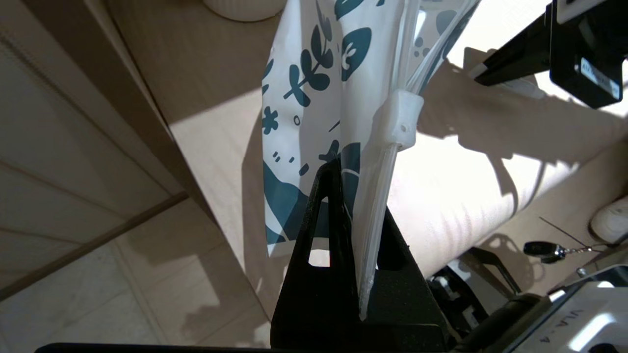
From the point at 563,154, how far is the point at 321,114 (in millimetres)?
298

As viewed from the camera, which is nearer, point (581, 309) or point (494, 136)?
point (494, 136)

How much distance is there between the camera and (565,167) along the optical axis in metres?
0.307

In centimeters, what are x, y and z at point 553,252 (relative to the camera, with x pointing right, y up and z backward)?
(39.7, -11.9, -52.2)

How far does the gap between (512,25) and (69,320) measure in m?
1.258

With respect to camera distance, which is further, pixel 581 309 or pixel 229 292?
pixel 229 292

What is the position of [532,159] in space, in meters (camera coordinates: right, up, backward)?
(0.206, 0.020, -0.297)

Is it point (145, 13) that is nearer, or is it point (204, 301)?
point (145, 13)

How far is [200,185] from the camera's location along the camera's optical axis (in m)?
0.250

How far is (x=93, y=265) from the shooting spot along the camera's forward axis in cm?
98.4

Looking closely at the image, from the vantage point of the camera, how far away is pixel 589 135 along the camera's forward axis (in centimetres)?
31.8

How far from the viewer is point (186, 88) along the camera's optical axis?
0.856 feet

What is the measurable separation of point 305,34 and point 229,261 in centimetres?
100.5

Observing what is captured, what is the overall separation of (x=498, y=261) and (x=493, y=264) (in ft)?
0.074

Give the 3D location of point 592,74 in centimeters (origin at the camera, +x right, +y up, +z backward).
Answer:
(19.3, 7.3, -21.8)

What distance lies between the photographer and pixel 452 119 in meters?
0.294

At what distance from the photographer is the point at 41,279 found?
0.952 m

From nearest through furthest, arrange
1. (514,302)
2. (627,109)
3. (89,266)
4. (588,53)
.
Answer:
(588,53) → (627,109) → (514,302) → (89,266)

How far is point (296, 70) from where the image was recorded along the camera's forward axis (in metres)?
0.135

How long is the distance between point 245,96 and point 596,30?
264 millimetres

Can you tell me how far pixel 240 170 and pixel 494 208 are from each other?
22.1 centimetres

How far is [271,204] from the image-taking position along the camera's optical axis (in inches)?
5.48

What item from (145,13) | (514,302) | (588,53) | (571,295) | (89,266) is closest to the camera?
(588,53)
